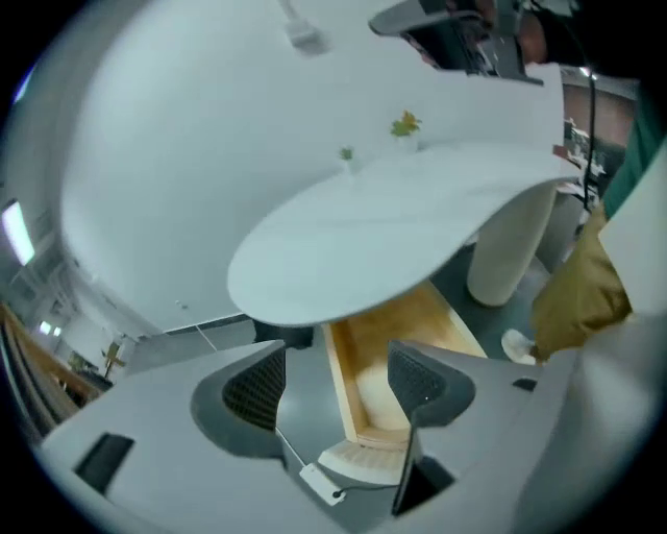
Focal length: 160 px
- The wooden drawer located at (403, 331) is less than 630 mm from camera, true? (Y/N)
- Y
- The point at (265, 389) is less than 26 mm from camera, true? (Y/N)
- N
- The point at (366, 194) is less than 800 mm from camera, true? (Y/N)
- Y
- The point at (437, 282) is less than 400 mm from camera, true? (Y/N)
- N
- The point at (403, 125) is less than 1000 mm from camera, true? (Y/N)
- Y
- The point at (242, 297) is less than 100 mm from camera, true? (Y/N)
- N
